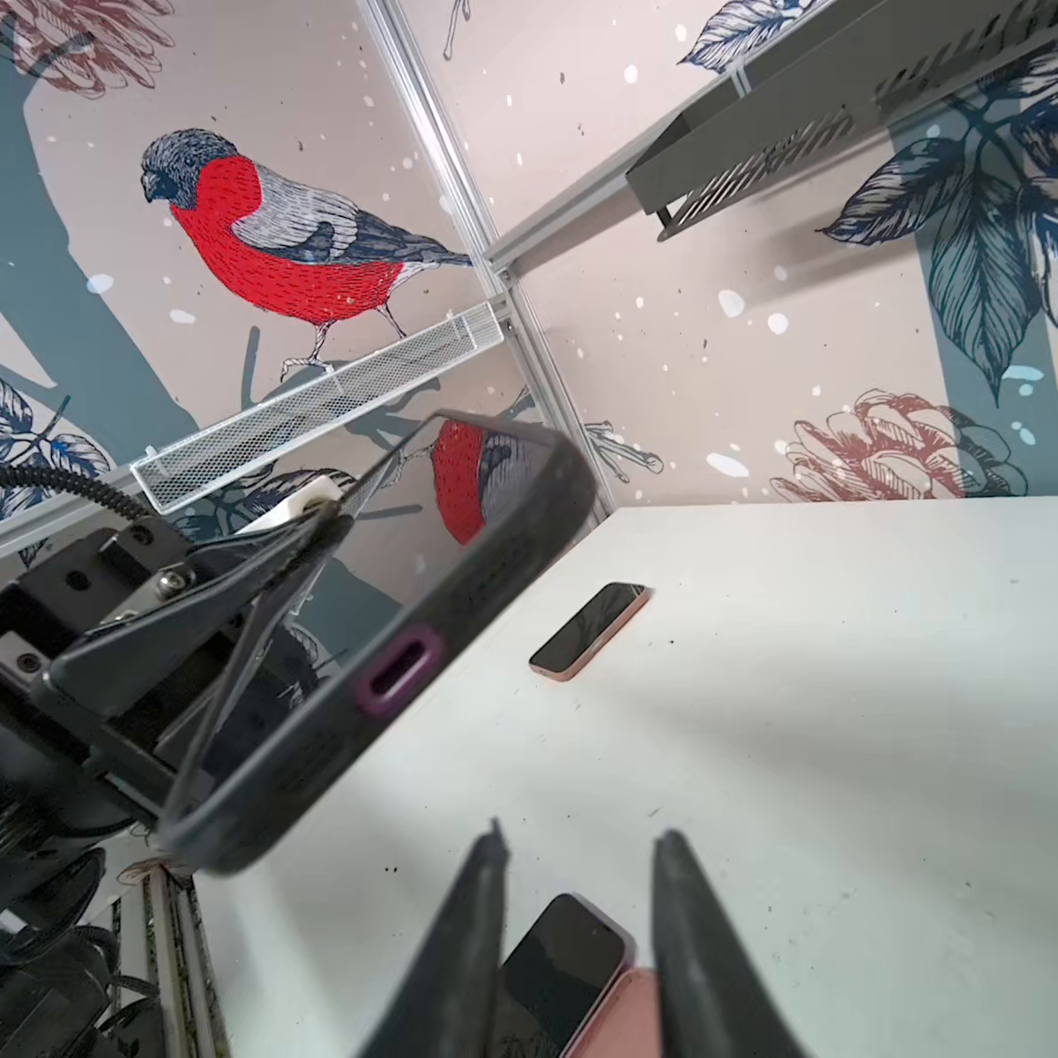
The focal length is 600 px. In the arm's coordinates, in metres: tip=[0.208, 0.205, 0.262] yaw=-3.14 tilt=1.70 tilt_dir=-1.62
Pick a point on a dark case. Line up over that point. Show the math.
Dark case: at (495, 567)
Spot straight below the gripper: (571, 859)
Offset right in the image ~ 0.010 m (as if seen from straight overhead; perspective puts the point's pixel left of the landing spot)
Offset up in the image ~ -0.003 m
Image right, in the arm's axes = (cos(yaw), sin(yaw)) = (cos(-3.14), sin(-3.14)) = (-1.000, -0.002)
Image up, in the arm's axes = (-sin(yaw), cos(yaw)) = (0.002, -1.000)
Move = offset right * image right + offset up * image up = 0.010 * (-1.000, -0.002) + (-0.003) * (0.002, -1.000) = (-0.010, 0.003) m
Target = tip + move = (0.208, 0.205) + (-0.010, 0.003) = (0.198, 0.208) m
Length of the move = sqrt((-0.010)**2 + 0.003**2) = 0.010 m
Already lined up (within 0.02 m)? 0.010 < 0.02, so yes
